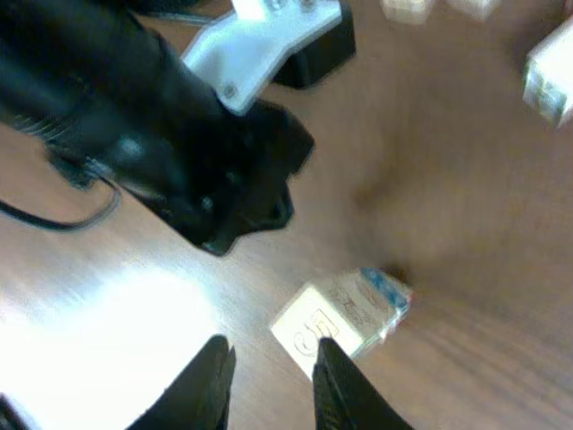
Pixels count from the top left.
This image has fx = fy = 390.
What is the Euclidean distance between point (350, 18) and the red-printed block located at (339, 317)?
Approximately 14.0 cm.
Point (414, 366) and point (244, 165): distance?
Approximately 17.9 cm.
Given the red-printed block located at (339, 317) and point (350, 18), return the one closer to the camera.
The red-printed block located at (339, 317).
how far point (283, 202) from point (546, 283)
Approximately 15.6 cm.
From this vantage point, how far off is point (244, 165)?
Approximately 15.6 cm.
